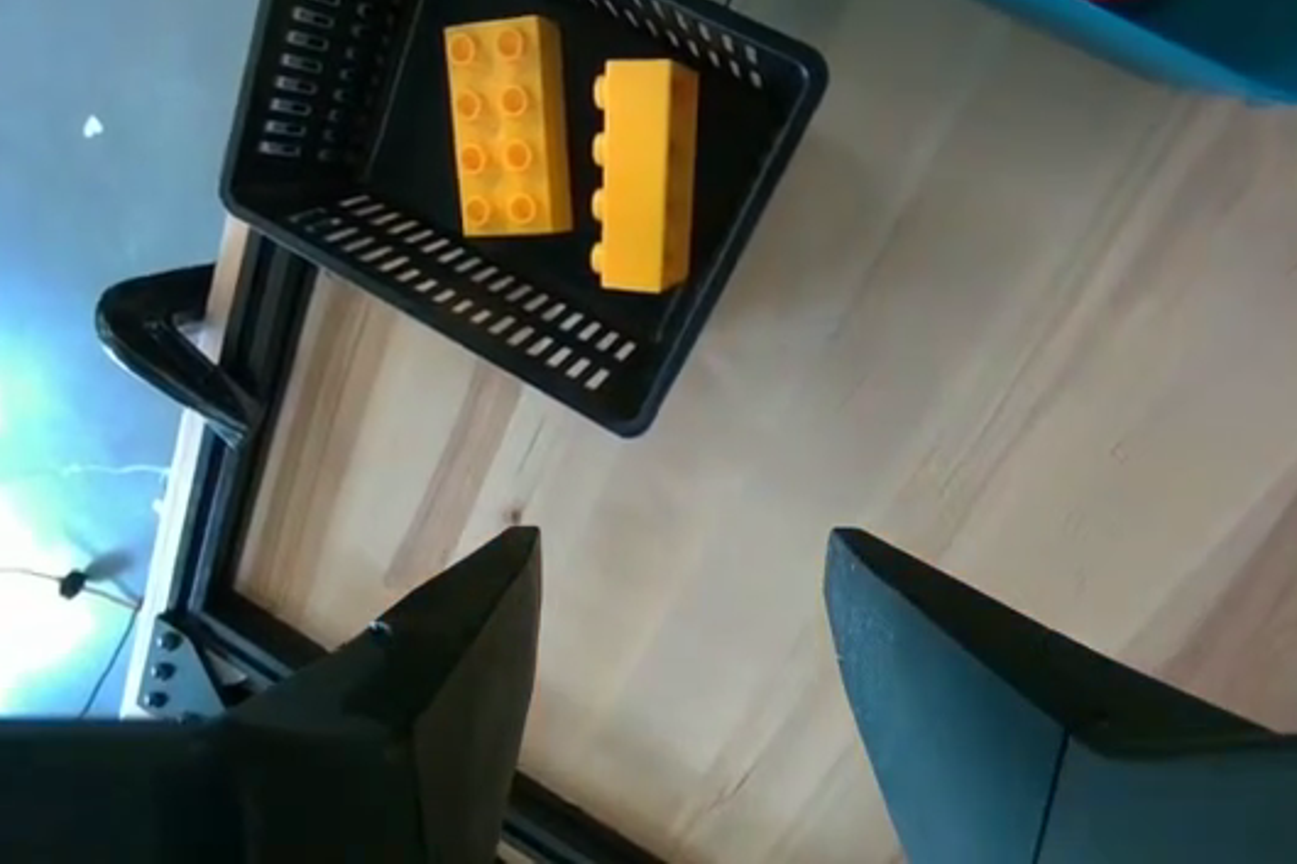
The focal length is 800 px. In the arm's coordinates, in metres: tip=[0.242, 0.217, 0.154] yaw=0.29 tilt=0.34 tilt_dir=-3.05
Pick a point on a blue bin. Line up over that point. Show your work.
Blue bin: pixel (1273, 42)
Spot straight below the gripper: (821, 353)
Error right in the picture ≈ 0.108 m
Error up in the picture ≈ 0.086 m
Picture right, in the arm's axes = (cos(yaw), sin(yaw)) = (cos(0.29), sin(0.29)) = (0.958, 0.286)
Picture up, in the arm's axes = (-sin(yaw), cos(yaw)) = (-0.286, 0.958)
Move = error right × picture right + error up × picture up = 0.108 × (0.958, 0.286) + 0.086 × (-0.286, 0.958) = (0.079, 0.113) m
Target = tip + move = (0.242, 0.217) + (0.079, 0.113) = (0.321, 0.330) m
Length of the move = √(0.079² + 0.113²) = 0.138 m
Lined up to begin with (within 0.02 m)? 0.138 ≥ 0.02, so no
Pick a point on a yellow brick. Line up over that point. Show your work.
Yellow brick: pixel (502, 52)
Spot straight below the gripper: (821, 353)
Error right in the picture ≈ -0.095 m
Error up in the picture ≈ 0.092 m
Picture right, in the arm's axes = (cos(yaw), sin(yaw)) = (cos(0.29), sin(0.29)) = (0.958, 0.286)
Picture up, in the arm's axes = (-sin(yaw), cos(yaw)) = (-0.286, 0.958)
Move = error right × picture right + error up × picture up = -0.095 × (0.958, 0.286) + 0.092 × (-0.286, 0.958) = (-0.117, 0.061) m
Target = tip + move = (0.242, 0.217) + (-0.117, 0.061) = (0.125, 0.278) m
Length of the move = √((-0.117)² + 0.061²) = 0.132 m
Lined up to begin with (within 0.02 m)? 0.132 ≥ 0.02, so no
